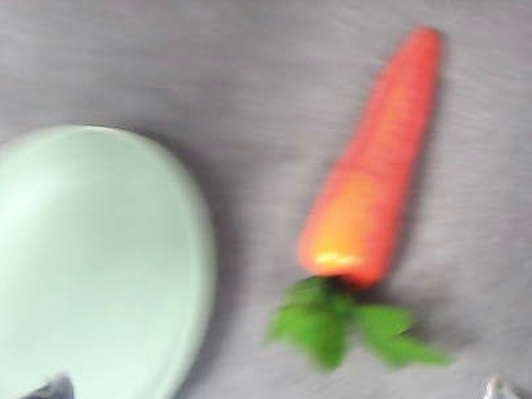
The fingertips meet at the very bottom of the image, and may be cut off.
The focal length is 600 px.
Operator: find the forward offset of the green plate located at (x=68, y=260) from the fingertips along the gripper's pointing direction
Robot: 22.8 cm
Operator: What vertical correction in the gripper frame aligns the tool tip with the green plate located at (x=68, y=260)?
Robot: down 4.9 cm
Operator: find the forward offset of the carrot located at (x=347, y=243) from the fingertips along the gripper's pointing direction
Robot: 14.0 cm
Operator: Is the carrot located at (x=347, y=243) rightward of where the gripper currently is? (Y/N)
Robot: Y
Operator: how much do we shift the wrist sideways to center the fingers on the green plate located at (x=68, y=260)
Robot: left 13.0 cm
